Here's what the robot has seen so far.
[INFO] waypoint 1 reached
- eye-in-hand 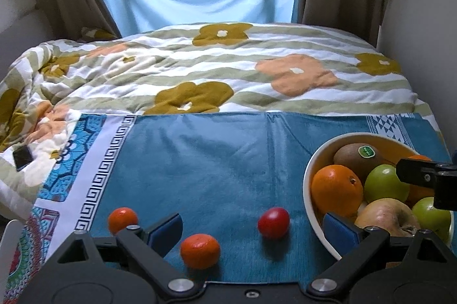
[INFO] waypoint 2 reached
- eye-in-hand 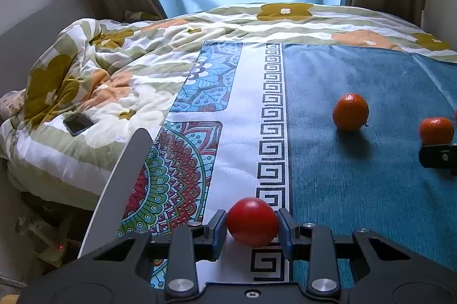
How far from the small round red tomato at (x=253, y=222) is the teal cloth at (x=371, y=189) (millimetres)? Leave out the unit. 103
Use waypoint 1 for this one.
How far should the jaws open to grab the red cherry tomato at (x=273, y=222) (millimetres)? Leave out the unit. 33
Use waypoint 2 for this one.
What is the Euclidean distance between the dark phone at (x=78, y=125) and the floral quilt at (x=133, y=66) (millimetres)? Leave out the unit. 337
